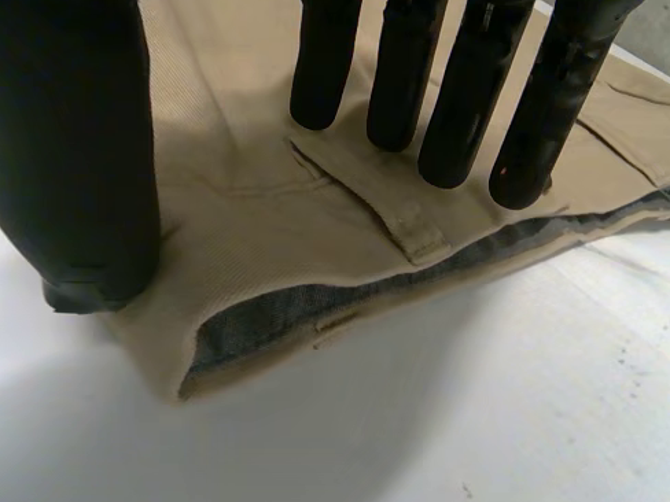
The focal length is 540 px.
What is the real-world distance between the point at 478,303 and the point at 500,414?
0.035 metres

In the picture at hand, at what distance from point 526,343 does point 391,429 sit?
55mm

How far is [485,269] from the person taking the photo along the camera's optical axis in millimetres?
172

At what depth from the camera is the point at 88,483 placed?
0.339 ft

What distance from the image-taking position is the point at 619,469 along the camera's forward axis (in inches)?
5.30

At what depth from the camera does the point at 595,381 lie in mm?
154

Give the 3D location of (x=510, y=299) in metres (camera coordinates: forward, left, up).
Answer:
(0.166, -0.053, -0.015)

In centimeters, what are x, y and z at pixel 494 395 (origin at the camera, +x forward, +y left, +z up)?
(13.8, -4.0, -3.6)

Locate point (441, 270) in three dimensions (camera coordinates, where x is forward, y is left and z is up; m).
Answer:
(0.163, -0.032, -0.006)

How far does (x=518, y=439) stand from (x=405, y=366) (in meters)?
0.031

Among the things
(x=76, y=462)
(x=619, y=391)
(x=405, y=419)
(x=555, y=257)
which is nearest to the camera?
(x=76, y=462)

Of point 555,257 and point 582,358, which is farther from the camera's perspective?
point 555,257

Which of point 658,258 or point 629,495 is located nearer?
point 629,495

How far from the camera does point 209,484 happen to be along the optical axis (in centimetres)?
10.7

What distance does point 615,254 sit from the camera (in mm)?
214

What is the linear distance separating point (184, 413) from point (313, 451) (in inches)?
1.13

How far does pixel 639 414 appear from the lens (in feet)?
0.496

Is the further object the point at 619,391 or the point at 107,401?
the point at 619,391

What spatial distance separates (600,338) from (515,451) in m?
0.062

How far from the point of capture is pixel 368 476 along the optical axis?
115 mm

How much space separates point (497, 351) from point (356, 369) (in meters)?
0.043

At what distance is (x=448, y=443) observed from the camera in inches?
4.88

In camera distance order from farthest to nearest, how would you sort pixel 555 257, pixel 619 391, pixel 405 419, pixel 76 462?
pixel 555 257
pixel 619 391
pixel 405 419
pixel 76 462
